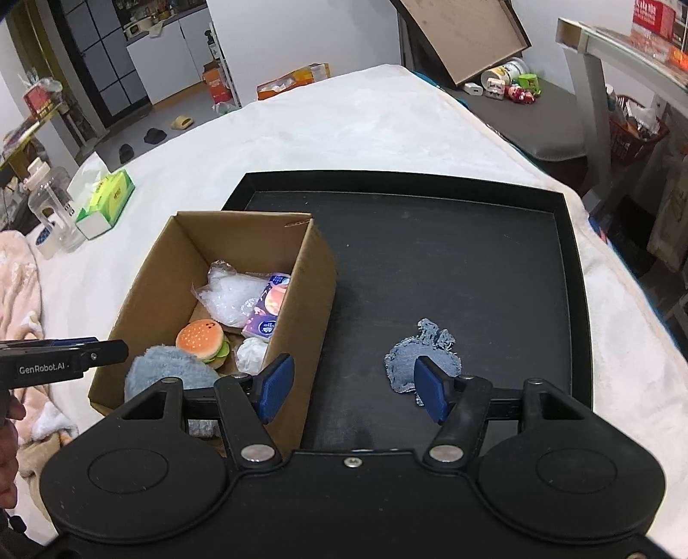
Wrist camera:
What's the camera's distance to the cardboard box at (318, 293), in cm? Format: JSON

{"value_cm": 25.4}

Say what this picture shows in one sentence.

A gripper is held over a white-covered table with a cardboard box of assorted items and a black tray containing a scrap of blue fabric.

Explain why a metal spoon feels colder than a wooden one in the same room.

Metal conducts heat away from your hand faster than wood does.

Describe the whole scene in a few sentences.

A black two-jawed gripper with blue pads reaches over a table covered in a white cloth, where an open cardboard box stands beside a shallow black tray. The box holds a toy burger, a clear plastic bag, a purple packet and a fuzzy blue-grey item, while a frayed piece of blue fabric lies in the tray. Behind the table are a chair with some small items on it, a doorway and part of a kitchen.

